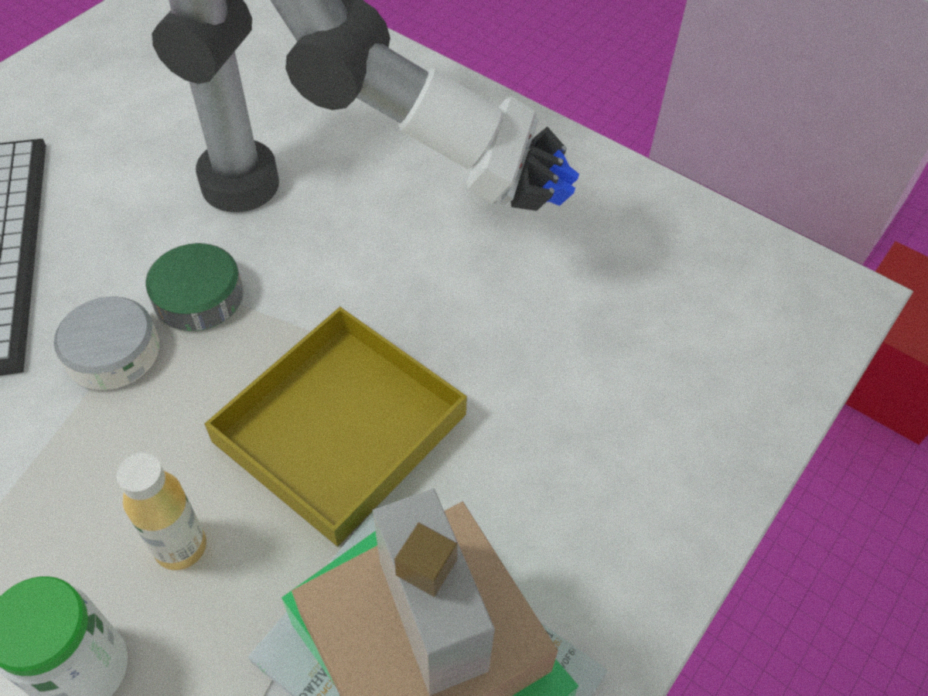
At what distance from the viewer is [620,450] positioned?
0.810 meters

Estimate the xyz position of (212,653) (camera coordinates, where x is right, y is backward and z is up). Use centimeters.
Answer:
(-18.9, -70.0, -22.9)

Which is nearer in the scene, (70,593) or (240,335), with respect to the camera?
(70,593)

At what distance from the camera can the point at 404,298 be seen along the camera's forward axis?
902 mm

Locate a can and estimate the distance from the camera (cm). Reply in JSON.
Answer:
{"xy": [194, 286], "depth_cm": 85.7}

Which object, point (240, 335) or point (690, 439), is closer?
point (690, 439)

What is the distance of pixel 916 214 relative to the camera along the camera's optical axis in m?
2.247

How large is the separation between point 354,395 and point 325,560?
0.505ft

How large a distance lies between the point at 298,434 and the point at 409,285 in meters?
0.193

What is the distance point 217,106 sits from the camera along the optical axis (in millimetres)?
867

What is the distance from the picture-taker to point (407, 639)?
58.8 cm

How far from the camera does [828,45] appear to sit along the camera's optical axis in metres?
1.844

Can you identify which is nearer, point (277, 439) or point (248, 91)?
point (277, 439)

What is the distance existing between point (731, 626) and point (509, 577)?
1183 millimetres

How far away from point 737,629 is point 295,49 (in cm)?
133.2

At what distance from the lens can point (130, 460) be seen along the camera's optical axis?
2.139 ft

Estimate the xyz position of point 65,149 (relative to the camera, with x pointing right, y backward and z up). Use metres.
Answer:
(-0.432, -1.011, 0.215)

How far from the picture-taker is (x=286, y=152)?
1015 millimetres
